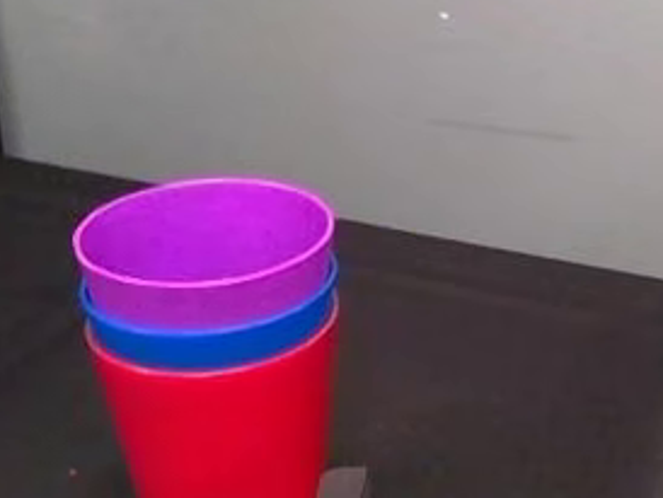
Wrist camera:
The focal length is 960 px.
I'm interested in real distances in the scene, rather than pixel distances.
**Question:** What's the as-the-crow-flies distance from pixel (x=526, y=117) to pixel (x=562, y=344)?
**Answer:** approx. 39 cm

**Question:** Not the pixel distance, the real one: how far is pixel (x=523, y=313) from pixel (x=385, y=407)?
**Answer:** approx. 9 cm

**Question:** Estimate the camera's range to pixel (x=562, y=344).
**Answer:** approx. 39 cm

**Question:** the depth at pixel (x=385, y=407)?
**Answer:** approx. 35 cm

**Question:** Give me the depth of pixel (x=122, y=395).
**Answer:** approx. 24 cm

